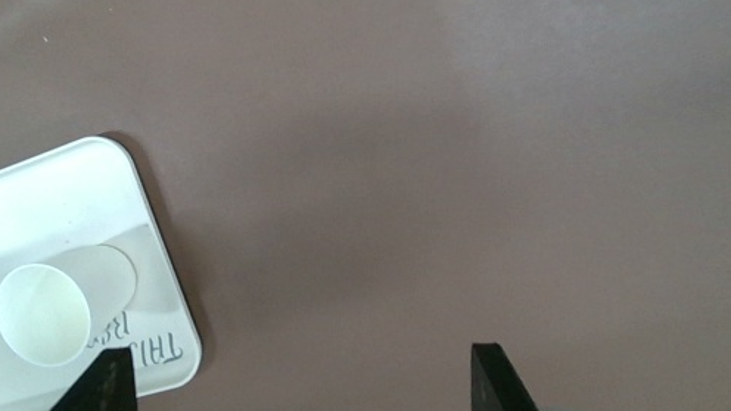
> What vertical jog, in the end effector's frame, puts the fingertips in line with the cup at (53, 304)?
3.6 inches down
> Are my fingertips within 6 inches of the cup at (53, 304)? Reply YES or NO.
NO
